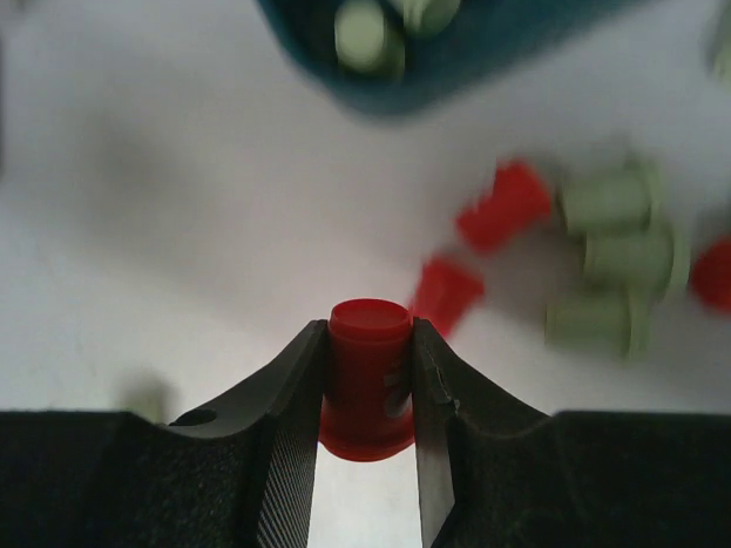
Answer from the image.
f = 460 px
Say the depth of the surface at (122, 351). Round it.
27 cm
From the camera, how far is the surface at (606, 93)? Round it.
24 cm
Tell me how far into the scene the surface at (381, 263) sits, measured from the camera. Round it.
25 cm
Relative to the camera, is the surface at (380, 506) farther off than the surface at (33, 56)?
no
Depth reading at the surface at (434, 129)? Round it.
25 cm
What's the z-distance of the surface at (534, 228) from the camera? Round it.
24 cm
